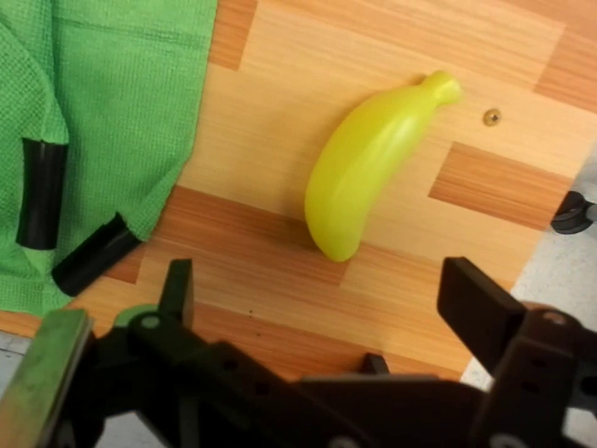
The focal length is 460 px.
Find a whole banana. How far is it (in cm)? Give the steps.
Position in the image: (372, 175)
Edges: (312, 239), (417, 84)
Apparent size = √((417 - 312)² + (239 - 84)²) = 187 px
Actual size ≈ 8.1 cm
Depth = focal length · actual size / apparent size = 460 · 8.1 / 187 = 19.9 cm
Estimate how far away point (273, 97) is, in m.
0.214
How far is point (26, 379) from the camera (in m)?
0.091
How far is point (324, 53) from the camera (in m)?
0.205
